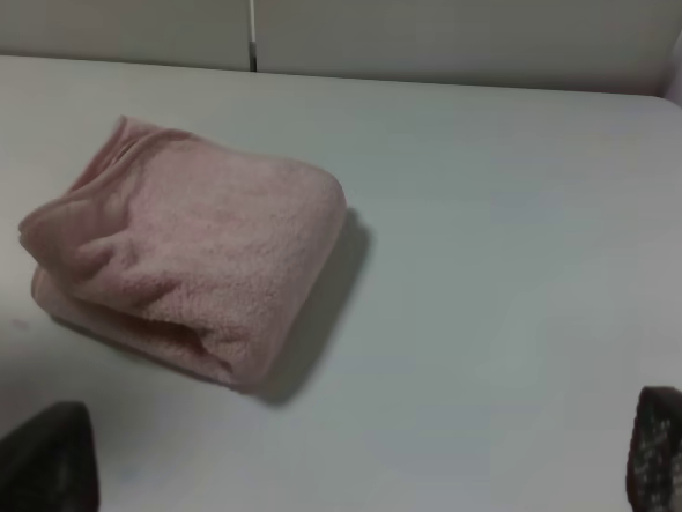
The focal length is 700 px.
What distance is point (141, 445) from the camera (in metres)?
0.39

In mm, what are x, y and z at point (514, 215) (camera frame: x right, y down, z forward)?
(134, -31, 545)

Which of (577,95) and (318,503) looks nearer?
(318,503)

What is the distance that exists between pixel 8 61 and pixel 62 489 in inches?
25.13

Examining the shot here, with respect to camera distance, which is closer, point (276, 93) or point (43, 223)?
point (43, 223)

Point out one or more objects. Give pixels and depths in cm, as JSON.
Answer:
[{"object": "towel", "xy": [193, 252], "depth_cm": 43.5}]

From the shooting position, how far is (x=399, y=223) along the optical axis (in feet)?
1.74

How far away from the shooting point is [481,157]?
0.59m

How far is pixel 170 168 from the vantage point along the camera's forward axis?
49.9 cm

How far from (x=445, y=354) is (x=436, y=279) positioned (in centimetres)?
6.4

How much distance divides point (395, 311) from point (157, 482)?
184 millimetres

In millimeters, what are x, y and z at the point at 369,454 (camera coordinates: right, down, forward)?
(16, 113, 398)

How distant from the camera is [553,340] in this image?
462 mm

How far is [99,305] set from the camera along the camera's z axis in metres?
0.44

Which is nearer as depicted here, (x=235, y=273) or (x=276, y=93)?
(x=235, y=273)

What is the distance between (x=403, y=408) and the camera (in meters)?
0.42

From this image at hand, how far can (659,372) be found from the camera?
0.45m

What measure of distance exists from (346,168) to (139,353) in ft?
0.76
